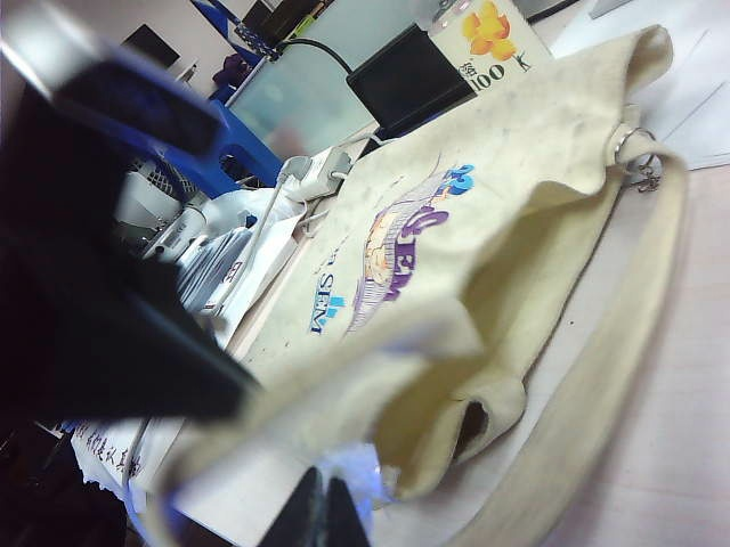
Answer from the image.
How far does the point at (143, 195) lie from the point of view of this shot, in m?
0.97 m

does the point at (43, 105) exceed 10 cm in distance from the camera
Yes

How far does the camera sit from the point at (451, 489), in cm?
26 cm

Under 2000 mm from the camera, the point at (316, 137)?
Yes

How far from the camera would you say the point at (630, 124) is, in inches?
11 in

